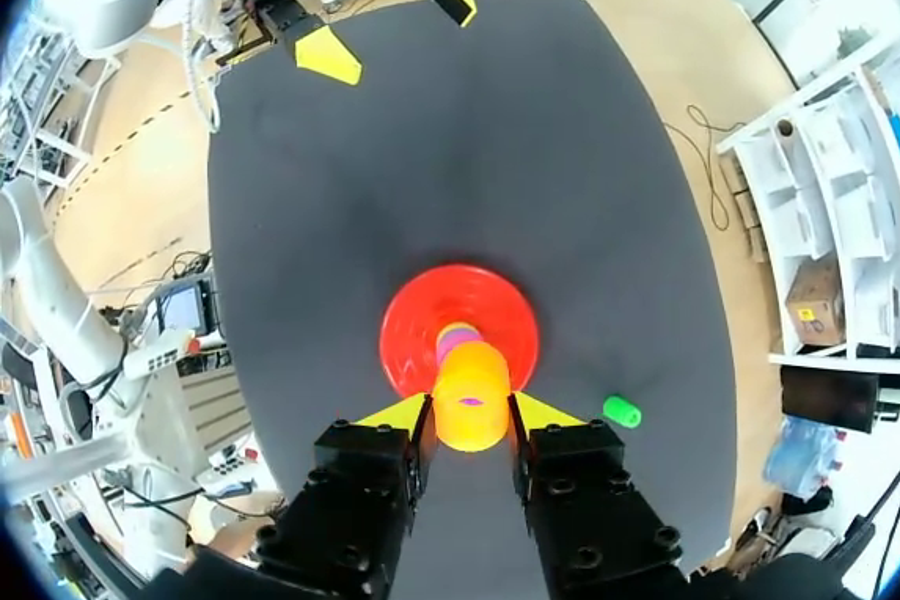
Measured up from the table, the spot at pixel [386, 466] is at 11.2 inches.
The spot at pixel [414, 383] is 0.8 inches above the table.
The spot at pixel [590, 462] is 11.3 inches above the table.
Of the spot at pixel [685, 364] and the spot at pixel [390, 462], the spot at pixel [685, 364] is lower.
